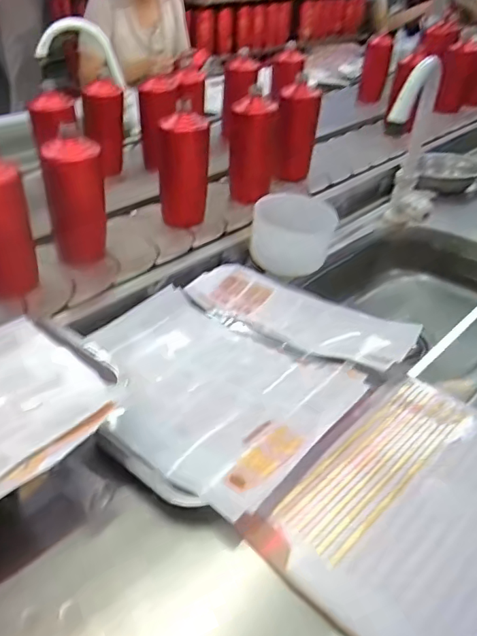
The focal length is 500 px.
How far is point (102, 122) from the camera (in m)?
0.97
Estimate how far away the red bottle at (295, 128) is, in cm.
99.4
